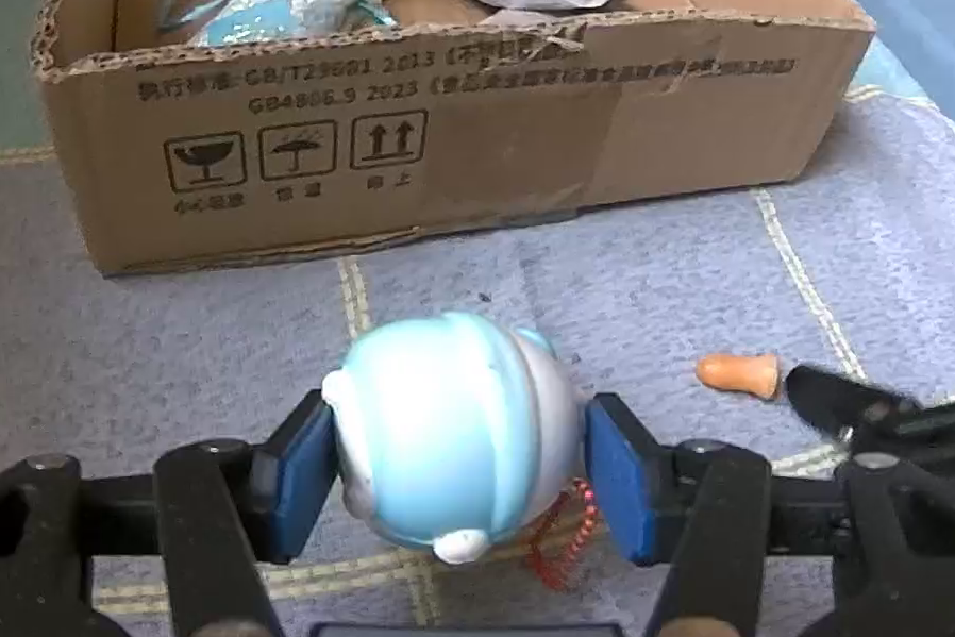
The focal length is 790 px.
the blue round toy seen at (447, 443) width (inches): 1.7
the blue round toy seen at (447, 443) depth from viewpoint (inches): 5.0
